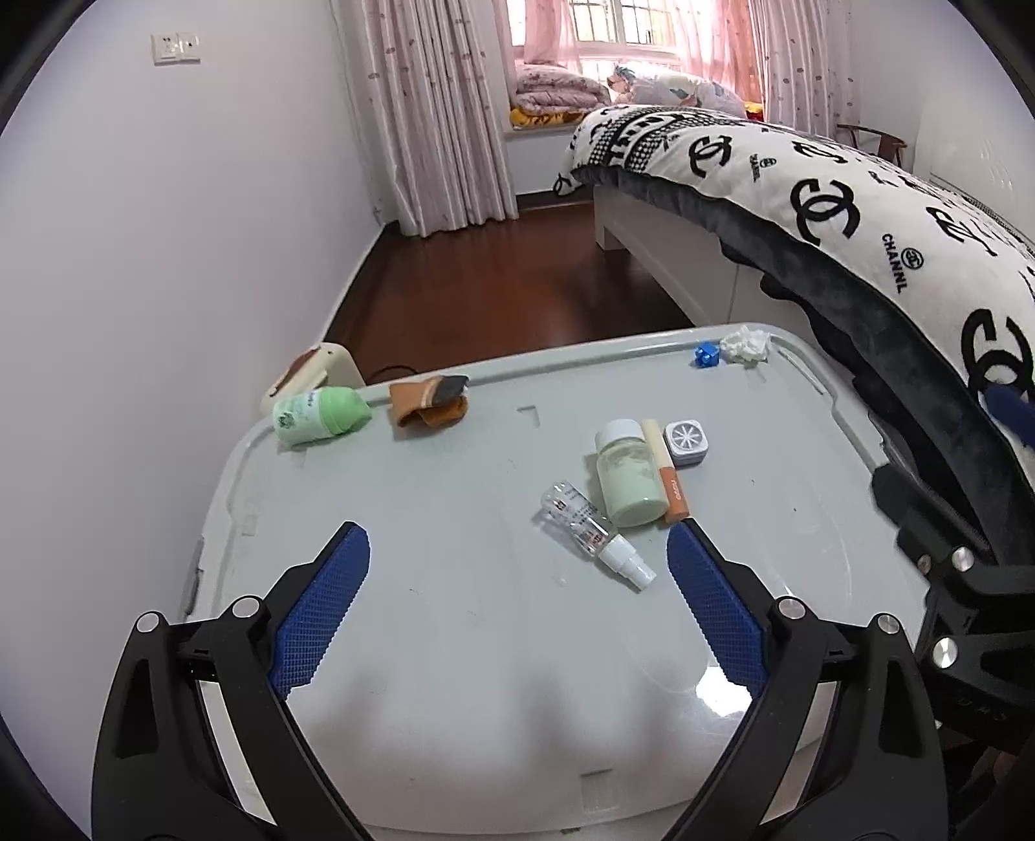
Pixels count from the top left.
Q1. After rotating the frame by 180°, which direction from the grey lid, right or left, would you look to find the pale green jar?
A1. left

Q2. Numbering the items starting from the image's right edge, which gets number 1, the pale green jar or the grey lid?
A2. the pale green jar

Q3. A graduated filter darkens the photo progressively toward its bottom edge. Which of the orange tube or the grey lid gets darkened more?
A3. the grey lid

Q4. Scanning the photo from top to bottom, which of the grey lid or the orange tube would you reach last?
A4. the grey lid

